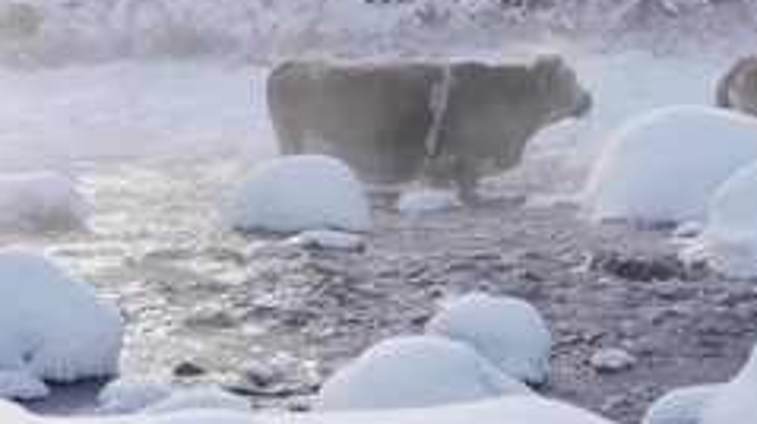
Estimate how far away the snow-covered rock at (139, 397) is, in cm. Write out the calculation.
Edge pixels: (97, 395), (173, 392)
Real span ≈ 33.0 cm
Span in pixels = √((173 - 97)² + (395 - 392)²) = 76 px
Focal length ≈ 1580 px
Depth = focal length × real span / span in pixels = 1580 × 33.0 / 76 = 686.1 cm
